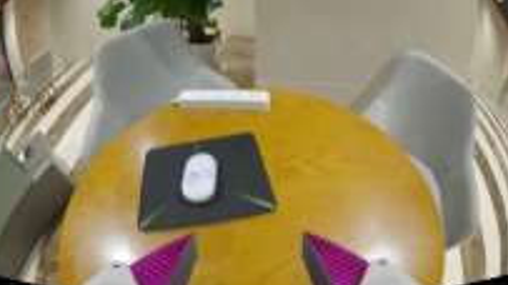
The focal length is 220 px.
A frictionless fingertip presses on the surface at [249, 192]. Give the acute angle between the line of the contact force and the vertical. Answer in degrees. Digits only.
1
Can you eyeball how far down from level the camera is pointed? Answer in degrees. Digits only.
45
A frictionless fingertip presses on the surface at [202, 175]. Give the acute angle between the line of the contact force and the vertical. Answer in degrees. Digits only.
4
